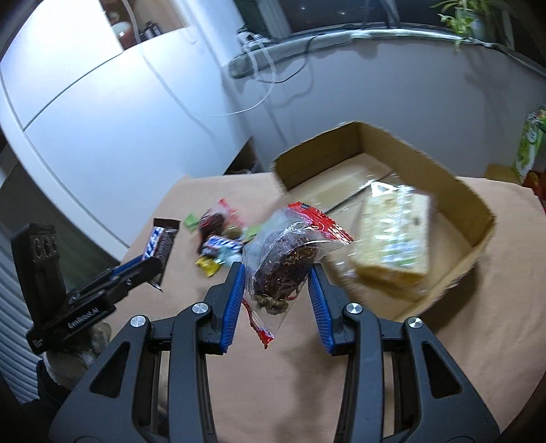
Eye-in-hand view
Operator: Guess how far the spot at pixel (325, 109) is from the lens.
Robot: 61.5 centimetres or so.
Operator: Guess how far the spot at pixel (218, 302) is from the lens.
Robot: 8.2 centimetres or so.
Operator: Guess how far the spot at pixel (368, 64) is from the lens.
Robot: 43.8 centimetres or so.
Operator: Guess how far the spot at pixel (247, 260) is from the lens.
Robot: 12.4 centimetres or so.
Operator: Guess how far the spot at pixel (428, 79) is from the lens.
Robot: 38.2 centimetres or so.
Operator: Guess how far the spot at pixel (115, 163) is from the lens.
Robot: 36.1 centimetres or so.
